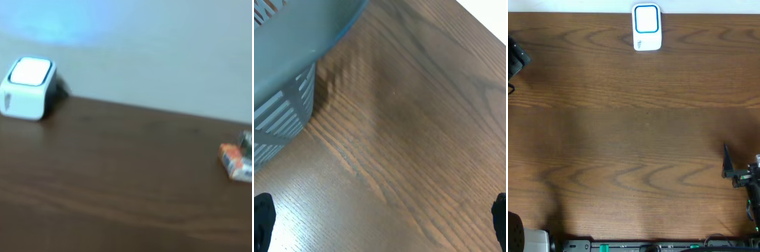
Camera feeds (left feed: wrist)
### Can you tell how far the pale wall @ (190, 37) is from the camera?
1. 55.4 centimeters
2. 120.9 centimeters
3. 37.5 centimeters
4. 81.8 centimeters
1

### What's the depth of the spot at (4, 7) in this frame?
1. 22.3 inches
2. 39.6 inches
1

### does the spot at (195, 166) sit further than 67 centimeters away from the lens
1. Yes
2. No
2

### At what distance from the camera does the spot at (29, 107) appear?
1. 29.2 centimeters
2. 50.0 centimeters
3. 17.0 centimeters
2

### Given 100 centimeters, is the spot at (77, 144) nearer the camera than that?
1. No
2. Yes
2

